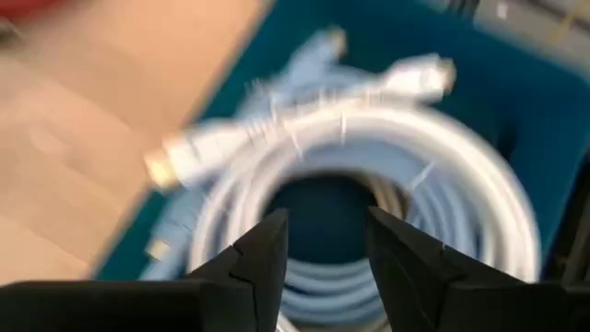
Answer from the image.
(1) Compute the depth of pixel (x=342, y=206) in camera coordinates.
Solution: That's 20 cm.
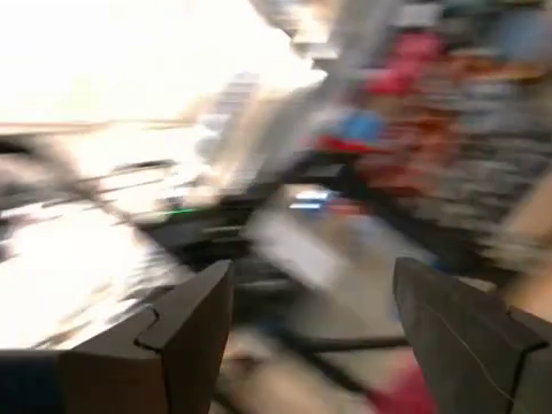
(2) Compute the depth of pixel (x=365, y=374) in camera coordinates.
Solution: That's 79 cm.
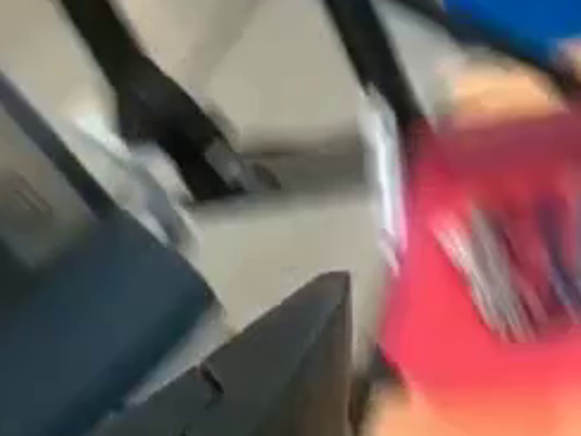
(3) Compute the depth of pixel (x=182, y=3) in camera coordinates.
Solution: That's 379 cm.
